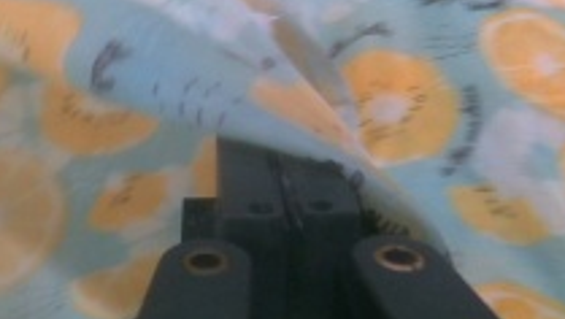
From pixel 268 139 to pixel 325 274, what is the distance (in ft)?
0.091

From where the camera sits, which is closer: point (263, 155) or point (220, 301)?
point (220, 301)

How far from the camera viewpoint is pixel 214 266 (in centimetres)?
7.0

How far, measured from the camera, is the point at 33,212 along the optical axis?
0.509ft

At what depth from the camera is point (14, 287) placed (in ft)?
0.472

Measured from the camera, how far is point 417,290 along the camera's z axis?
0.067 meters

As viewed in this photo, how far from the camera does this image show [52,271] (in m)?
0.146

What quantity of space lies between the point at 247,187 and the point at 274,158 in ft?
0.041

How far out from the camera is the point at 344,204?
3.16 inches

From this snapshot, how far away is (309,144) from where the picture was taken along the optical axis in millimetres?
97

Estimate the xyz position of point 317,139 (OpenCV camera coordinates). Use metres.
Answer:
(0.005, -0.003, 0.098)

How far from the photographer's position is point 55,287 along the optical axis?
0.143 metres

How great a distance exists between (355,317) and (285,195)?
0.79 inches

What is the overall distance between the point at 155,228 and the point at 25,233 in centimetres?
3.6

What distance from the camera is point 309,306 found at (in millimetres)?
79

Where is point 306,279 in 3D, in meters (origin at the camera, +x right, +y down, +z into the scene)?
(0.003, 0.016, 0.078)

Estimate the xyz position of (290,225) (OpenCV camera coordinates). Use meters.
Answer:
(0.001, 0.009, 0.079)
